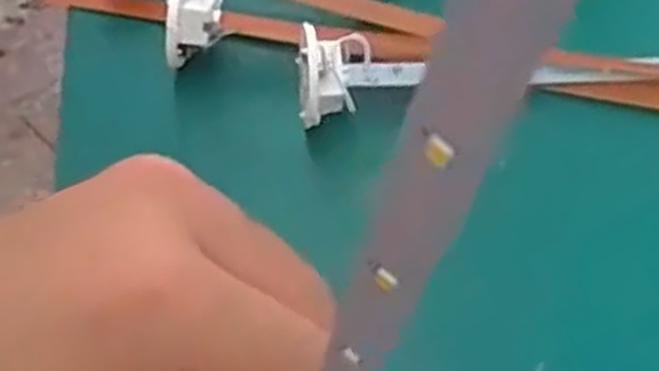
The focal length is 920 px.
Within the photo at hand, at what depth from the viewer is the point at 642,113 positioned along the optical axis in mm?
351

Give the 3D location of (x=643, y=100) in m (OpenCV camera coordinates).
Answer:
(0.124, -0.033, 0.354)

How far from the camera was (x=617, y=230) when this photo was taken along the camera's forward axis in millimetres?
332

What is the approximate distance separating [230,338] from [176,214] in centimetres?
2.8

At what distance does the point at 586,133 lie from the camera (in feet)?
1.136

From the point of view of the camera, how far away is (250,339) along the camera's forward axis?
190 millimetres

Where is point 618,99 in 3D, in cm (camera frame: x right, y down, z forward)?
(11.3, -3.4, 35.4)

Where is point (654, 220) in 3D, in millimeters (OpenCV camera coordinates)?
(119, 13, 334)

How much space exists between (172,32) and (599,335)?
0.624ft

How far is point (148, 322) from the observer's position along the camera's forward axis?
184 millimetres

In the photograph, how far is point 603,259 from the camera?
32.8cm

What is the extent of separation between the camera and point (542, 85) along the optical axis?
35.5cm

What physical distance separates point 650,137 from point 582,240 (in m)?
0.052

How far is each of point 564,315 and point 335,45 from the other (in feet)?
0.419

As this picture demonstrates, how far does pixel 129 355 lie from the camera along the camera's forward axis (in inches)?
7.32

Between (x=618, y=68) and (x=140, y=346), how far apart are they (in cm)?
24.3

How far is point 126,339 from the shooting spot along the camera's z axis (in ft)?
0.604
